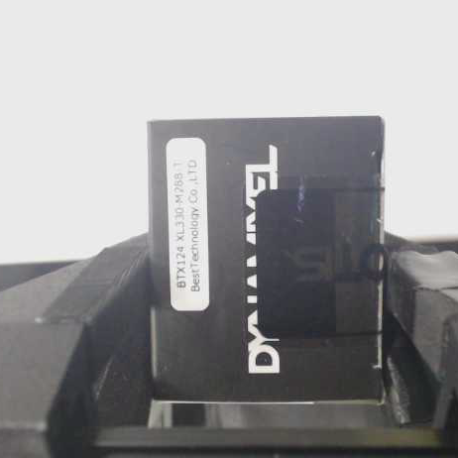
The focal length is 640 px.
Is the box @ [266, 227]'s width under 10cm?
yes
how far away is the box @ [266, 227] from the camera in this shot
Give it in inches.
approximately 5.3in
